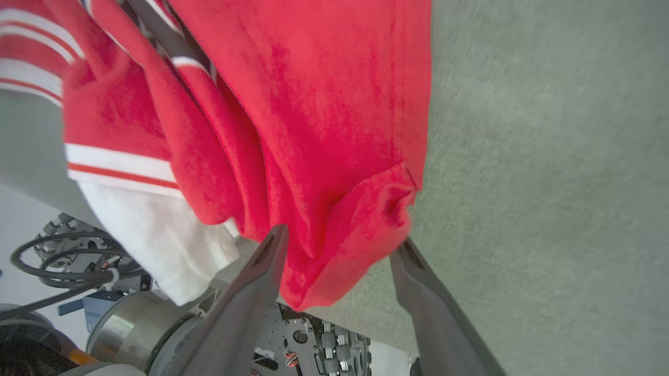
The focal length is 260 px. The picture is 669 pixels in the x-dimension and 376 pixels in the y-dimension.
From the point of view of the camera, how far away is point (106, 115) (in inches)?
4.41

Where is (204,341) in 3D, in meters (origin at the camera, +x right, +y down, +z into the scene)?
(-0.029, 0.035, 0.057)

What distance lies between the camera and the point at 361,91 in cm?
10.8

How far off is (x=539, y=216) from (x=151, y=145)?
0.610 feet

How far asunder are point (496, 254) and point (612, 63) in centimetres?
9.7

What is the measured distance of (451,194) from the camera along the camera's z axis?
12.6cm

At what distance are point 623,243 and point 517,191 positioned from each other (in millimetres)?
60

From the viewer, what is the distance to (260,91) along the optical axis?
0.110 metres

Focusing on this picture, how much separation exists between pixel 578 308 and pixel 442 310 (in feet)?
0.392

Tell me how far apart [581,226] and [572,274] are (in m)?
0.026

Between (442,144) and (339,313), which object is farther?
(339,313)

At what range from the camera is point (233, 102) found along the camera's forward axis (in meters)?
0.118

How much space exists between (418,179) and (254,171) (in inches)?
3.13

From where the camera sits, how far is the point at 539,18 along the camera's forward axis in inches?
4.10

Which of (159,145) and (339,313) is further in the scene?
(339,313)

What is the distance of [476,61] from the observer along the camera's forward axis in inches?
4.42

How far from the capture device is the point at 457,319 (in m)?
0.066

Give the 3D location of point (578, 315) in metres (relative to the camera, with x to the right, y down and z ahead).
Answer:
(0.129, 0.068, 0.130)

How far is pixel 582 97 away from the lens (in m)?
0.107

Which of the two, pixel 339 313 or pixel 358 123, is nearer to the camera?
pixel 358 123

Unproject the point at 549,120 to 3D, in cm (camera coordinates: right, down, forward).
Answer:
(9.5, -2.9, 11.1)
